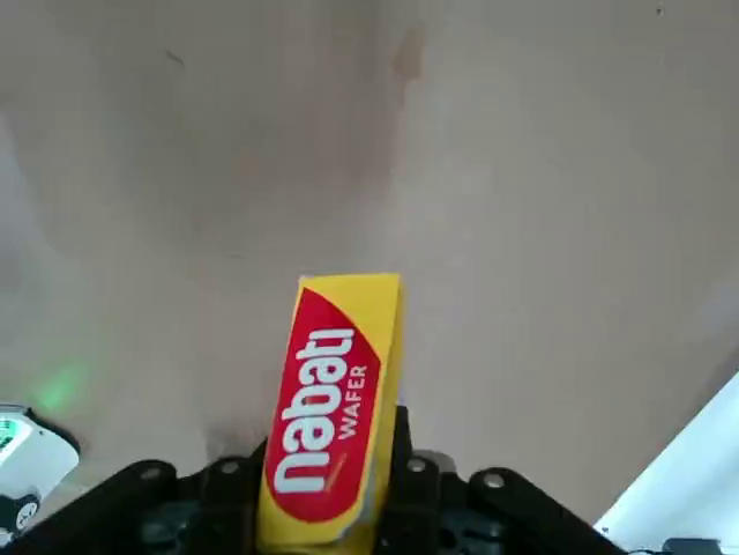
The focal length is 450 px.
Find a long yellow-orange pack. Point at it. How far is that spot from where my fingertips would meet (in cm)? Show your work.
Where the fingertips would meet: at (347, 429), depth ≈ 15.6 cm
Long yellow-orange pack: at (329, 445), depth ≈ 10.5 cm
Ahead = object depth - fingertip depth = 10.5 - 15.6 = -5.1 cm
Right of the fingertips ≈ -0.2 cm
Down from the fingertips ≈ -1.3 cm
Straight-line distance = sqrt(ahead^2 + right^2 + down^2) = sqrt((-5.1)^2 + (-0.2)^2 + (-1.3)^2) = 5.3 cm
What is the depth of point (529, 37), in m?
0.36
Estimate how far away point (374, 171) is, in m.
0.44
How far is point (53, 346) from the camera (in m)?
0.63
